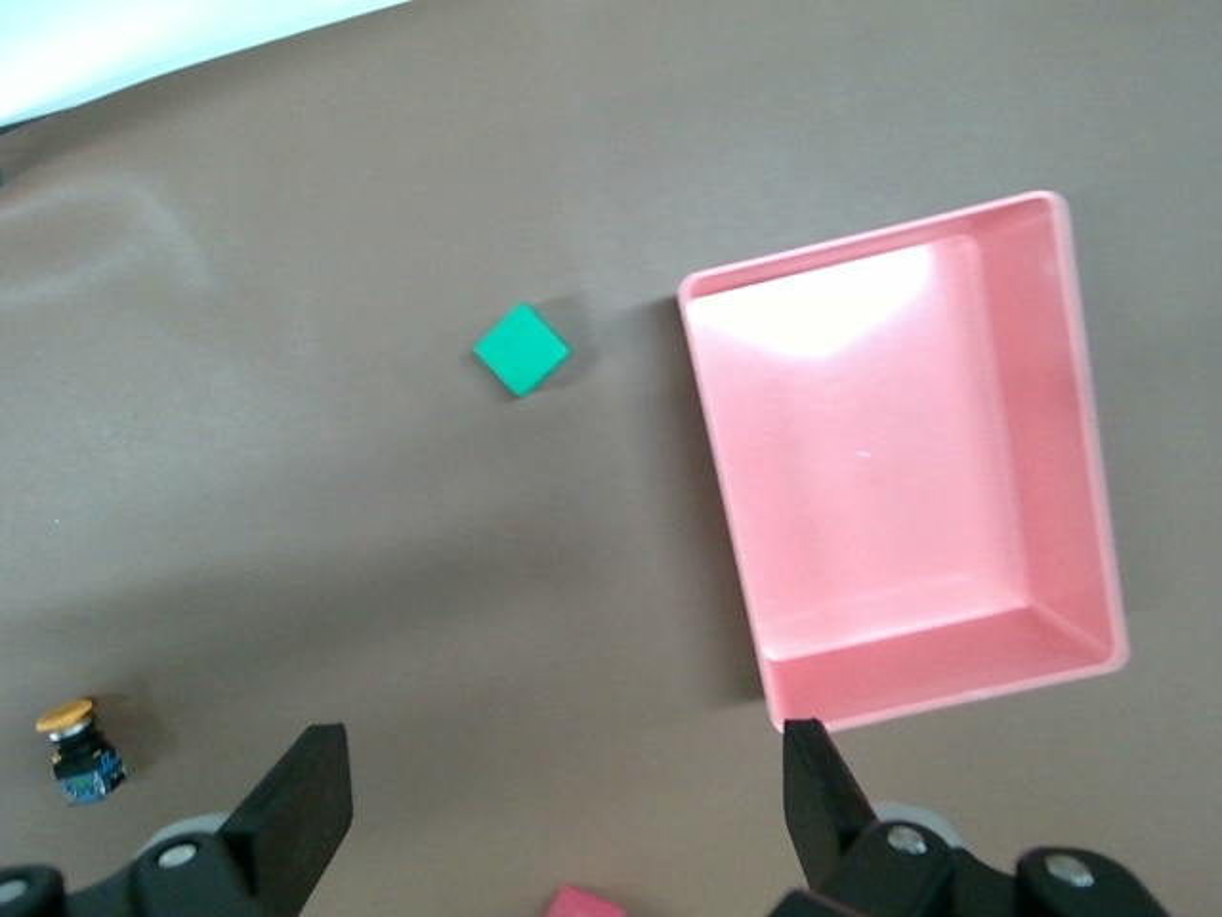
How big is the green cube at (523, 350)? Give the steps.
True size ≈ 5.1 cm
Edges: (497, 322), (546, 375)
Apparent size = √((546 − 497)² + (375 − 322)²) = 72 px
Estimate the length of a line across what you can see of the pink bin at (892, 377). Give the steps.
True size ≈ 25.7 cm
Edges: (726, 507), (1095, 426)
Apparent size = √((1095 − 726)² + (507 − 426)²) = 378 px
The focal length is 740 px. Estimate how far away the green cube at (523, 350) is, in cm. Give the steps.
Depth = focal length × true size ÷ apparent size = 740 × 5.1 ÷ 72 = 52.4 cm
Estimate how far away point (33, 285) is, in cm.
57.1
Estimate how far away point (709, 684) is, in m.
0.609
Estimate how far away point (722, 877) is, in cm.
63.7
